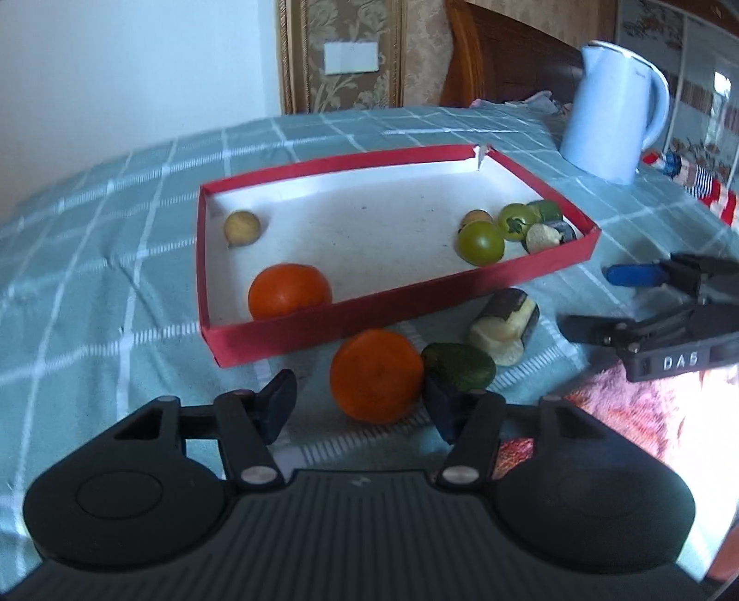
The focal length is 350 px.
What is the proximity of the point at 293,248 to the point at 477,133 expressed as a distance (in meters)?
0.449

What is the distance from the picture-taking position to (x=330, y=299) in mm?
187

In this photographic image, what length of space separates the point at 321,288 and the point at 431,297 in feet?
0.214

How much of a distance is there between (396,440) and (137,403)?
0.145 m

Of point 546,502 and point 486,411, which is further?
point 486,411

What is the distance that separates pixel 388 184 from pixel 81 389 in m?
0.327

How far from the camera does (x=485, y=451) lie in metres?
0.068

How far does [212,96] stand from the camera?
2.282ft

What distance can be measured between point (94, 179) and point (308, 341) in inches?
20.25

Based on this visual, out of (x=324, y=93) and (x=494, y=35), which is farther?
(x=494, y=35)

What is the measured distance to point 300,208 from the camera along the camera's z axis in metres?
0.306

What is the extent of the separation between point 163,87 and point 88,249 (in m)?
0.579

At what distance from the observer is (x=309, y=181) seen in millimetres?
320

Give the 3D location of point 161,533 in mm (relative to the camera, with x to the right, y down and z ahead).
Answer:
(-32, 39, 39)

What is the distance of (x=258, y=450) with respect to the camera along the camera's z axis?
0.227 feet

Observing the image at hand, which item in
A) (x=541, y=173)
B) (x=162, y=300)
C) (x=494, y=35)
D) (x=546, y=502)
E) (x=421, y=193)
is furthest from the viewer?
(x=494, y=35)

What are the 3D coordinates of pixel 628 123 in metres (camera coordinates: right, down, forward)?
(0.430, -0.270, 0.374)

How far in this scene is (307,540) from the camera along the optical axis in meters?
0.043

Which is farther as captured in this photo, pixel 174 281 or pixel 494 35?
pixel 494 35

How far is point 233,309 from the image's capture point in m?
0.214

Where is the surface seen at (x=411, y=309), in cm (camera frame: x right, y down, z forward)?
(3.0, 1.0, 20.1)

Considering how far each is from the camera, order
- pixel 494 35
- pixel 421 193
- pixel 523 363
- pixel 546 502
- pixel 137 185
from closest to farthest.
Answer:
pixel 546 502 < pixel 523 363 < pixel 421 193 < pixel 137 185 < pixel 494 35

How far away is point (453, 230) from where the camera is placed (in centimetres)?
28.9
